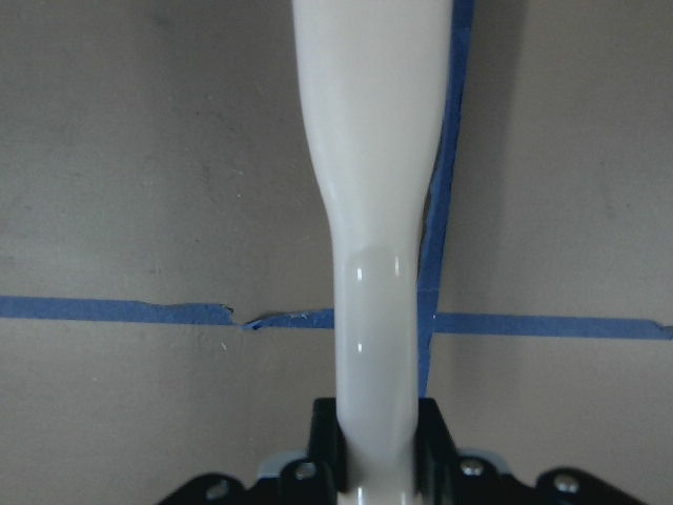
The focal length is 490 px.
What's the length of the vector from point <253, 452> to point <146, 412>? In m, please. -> ~0.053 m
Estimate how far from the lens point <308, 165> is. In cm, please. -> ~19.1 cm
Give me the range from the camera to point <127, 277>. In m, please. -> ~0.203 m
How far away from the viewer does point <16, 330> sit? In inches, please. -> ~8.2 in
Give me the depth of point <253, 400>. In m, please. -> ~0.223 m
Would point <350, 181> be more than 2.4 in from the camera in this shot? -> yes
